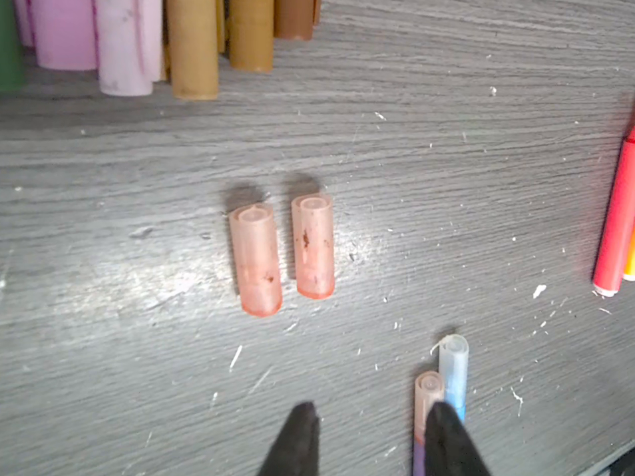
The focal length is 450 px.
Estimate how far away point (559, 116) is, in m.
0.234
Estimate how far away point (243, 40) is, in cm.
13.3
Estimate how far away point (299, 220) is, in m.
0.162
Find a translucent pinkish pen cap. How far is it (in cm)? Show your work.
Pixel: (253, 230)
Endpoints: (250, 205), (262, 316)
Apparent span = sqrt((262 - 250)**2 + (316 - 205)**2) = 112 px
Actual span ~ 3.8 cm
Distance = focal length * actual span / apparent span = 450 * 3.8 / 112 = 15.3 cm
